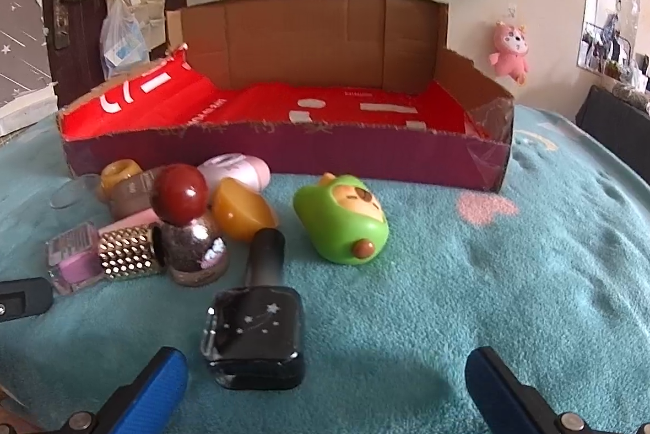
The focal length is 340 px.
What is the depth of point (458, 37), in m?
1.062
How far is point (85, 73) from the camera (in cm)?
80.2
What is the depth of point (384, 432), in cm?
9.8
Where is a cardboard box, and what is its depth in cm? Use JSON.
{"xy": [291, 146], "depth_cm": 20.9}
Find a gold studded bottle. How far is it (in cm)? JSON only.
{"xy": [129, 251], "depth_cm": 13.9}
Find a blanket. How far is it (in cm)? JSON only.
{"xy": [545, 268], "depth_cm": 15.6}
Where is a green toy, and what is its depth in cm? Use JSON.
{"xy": [341, 218], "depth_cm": 14.4}
